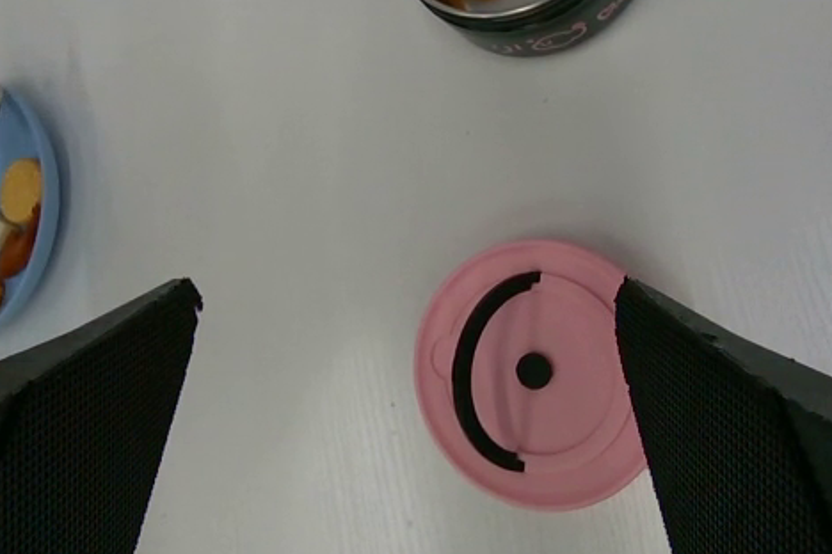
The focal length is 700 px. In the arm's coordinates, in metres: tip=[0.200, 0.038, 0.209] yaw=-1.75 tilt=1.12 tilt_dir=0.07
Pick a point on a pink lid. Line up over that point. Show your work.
Pink lid: at (518, 371)
Where the gripper would land: (588, 307)
Error right in the picture ≈ -0.034 m
Error up in the picture ≈ -0.030 m
Picture right, in the arm's axes = (cos(yaw), sin(yaw)) = (cos(-1.75), sin(-1.75)) = (-0.178, -0.984)
Picture up, in the arm's axes = (-sin(yaw), cos(yaw)) = (0.984, -0.178)
Move = error right × picture right + error up × picture up = -0.034 × (-0.178, -0.984) + (-0.030) × (0.984, -0.178) = (-0.023, 0.039) m
Goal = tip + move = (0.200, 0.038) + (-0.023, 0.039) = (0.177, 0.077) m
Distance to move = √((-0.023)² + 0.039²) = 0.045 m
Lined up already (within 0.02 m)? 0.045 ≥ 0.02, so no
